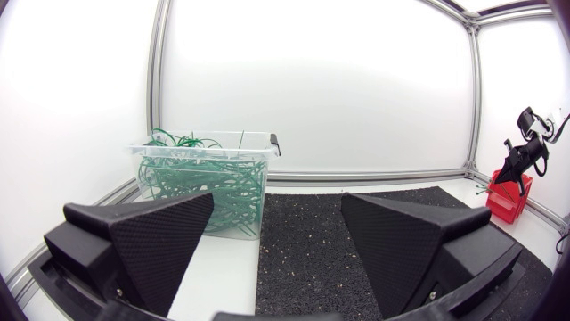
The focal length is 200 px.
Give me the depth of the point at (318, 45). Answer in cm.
Roughly 56.6cm

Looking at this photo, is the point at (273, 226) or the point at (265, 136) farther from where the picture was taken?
The point at (265, 136)

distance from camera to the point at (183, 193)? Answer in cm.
Roughly 31.4cm

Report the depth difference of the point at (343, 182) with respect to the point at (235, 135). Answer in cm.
Roughly 16.2cm

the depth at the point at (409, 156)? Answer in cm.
Roughly 65.0cm

